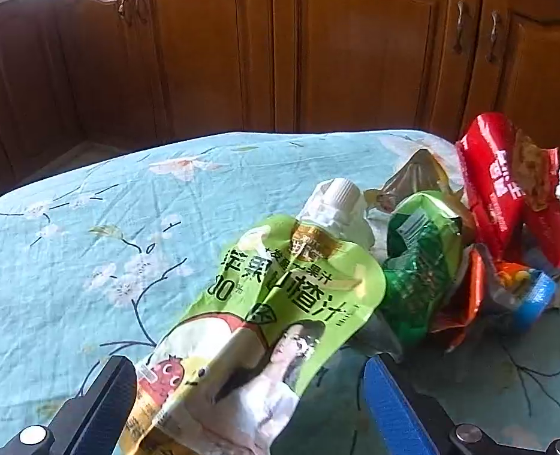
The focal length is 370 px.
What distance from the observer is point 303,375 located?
5.06 inches

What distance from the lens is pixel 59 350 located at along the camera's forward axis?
179mm

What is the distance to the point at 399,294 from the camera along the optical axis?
5.99 inches

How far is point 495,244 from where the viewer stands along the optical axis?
0.577ft

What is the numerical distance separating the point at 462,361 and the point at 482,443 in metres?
0.131

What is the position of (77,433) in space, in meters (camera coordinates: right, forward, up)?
(-0.045, 0.065, -0.046)

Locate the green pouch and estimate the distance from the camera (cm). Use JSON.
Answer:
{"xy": [262, 349], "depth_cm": 14.2}

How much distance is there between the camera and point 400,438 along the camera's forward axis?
8.0 centimetres

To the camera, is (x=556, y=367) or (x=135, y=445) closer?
(x=135, y=445)

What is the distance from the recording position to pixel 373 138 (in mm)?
381

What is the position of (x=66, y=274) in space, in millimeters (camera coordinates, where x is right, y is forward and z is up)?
(-148, 227, -30)

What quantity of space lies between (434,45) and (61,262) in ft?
2.462

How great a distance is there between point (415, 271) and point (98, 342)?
172 mm

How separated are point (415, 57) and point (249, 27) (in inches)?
16.04

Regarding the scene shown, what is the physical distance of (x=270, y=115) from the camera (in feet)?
3.173

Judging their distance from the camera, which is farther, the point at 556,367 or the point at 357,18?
the point at 357,18

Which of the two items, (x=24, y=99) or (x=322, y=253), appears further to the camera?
(x=24, y=99)

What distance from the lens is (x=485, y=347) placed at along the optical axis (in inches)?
7.33
